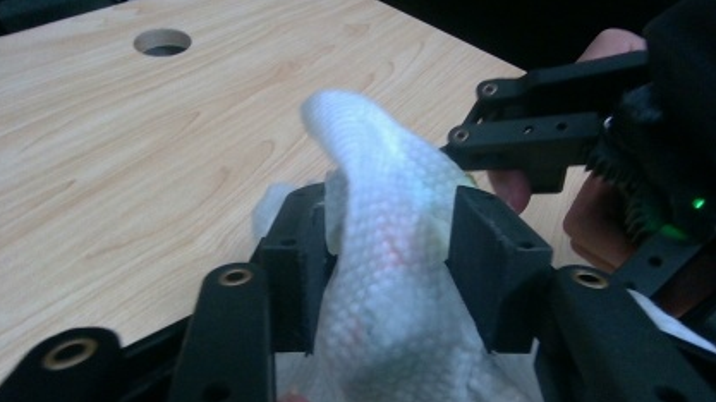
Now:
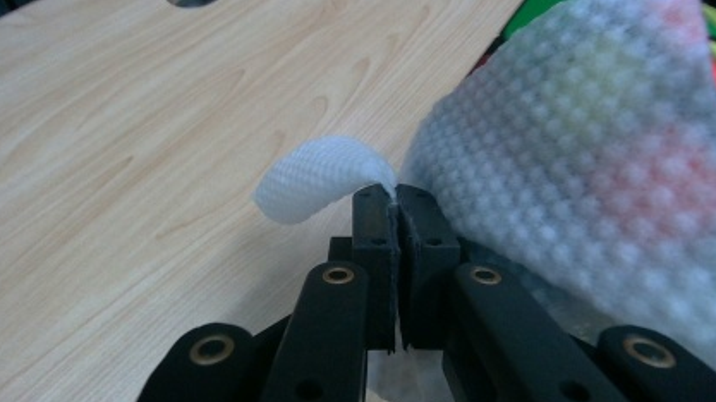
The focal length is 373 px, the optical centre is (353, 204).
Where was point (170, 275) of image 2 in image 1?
[94, 295]
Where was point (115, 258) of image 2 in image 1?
[37, 276]
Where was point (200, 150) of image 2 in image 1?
[145, 179]
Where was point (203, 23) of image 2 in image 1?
[166, 69]
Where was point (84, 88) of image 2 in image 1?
[37, 115]
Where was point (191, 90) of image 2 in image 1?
[145, 125]
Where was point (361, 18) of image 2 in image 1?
[313, 78]
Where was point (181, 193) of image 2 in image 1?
[119, 217]
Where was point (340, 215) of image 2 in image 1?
hidden
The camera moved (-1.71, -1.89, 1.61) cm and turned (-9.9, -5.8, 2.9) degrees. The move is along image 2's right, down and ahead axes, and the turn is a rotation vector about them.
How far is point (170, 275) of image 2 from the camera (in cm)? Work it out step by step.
Match in image 1: (94, 295)
Lens distortion: small
Corrected for the turn = (94, 295) rotated by (9.9, 5.8, -2.9) degrees = (155, 236)
Parallax in y = 236 - 275 = -39 px
Pixels from centre = 236 - 204 = 32 px
Depth = (focal length × move down - pixels from centre × move ahead) / parallax = (373 × (-1.89) - 32 × 1.61) / (-39) = (-704.97 - 51.52) / (-39) = -756.49 / (-39) = 19.4 cm
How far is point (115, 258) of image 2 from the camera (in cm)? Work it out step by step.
Match in image 1: (37, 276)
Lens distortion: small
Corrected for the turn = (37, 276) rotated by (9.9, 5.8, -2.9) degrees = (104, 221)
Parallax in y = 221 - 258 = -37 px
Pixels from centre = 221 - 204 = 17 px
Depth = (focal length × move down - pixels from centre × move ahead) / parallax = (373 × (-1.89) - 17 × 1.61) / (-37) = (-704.97 - 27.37) / (-37) = -732.34 / (-37) = 19.8 cm
